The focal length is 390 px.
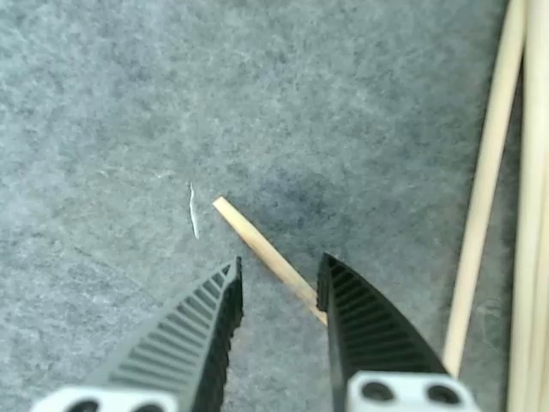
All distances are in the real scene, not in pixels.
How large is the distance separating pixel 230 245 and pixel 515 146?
80 millimetres

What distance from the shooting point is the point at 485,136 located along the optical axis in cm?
9.6

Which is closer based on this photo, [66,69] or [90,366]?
[66,69]

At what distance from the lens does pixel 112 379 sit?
0.078 metres

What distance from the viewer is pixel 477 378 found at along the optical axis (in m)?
0.134

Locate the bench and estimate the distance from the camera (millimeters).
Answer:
(129, 104), 94 millimeters

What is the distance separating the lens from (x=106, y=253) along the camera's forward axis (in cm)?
11.1

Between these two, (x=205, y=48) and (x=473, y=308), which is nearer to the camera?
(x=205, y=48)

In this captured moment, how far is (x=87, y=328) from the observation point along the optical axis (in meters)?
0.121

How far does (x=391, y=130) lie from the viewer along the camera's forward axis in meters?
0.097

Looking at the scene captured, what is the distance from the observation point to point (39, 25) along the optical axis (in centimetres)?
8.7

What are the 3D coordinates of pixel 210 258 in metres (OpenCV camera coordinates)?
(-0.016, 0.017, 0.113)

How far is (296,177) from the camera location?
103mm

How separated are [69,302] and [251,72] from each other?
0.283ft

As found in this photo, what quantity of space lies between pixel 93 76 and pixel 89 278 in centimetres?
5.8

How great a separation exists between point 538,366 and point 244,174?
110 millimetres

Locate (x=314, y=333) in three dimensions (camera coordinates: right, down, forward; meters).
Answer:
(0.015, 0.042, 0.124)
